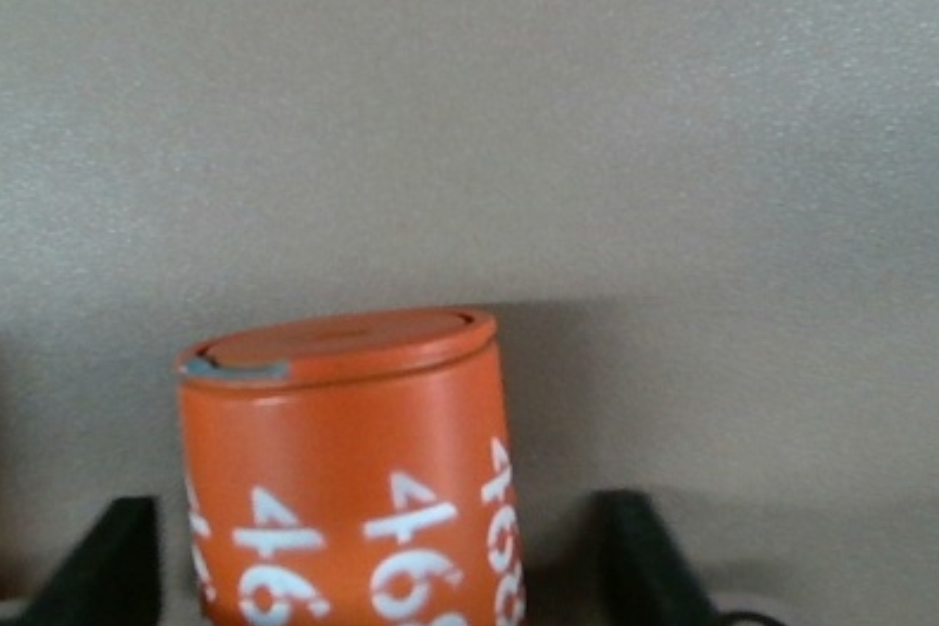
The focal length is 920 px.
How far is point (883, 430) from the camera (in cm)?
14.2
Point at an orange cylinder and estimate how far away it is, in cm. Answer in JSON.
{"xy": [342, 437], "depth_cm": 11.1}
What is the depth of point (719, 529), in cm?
14.5
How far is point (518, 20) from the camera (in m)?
0.151
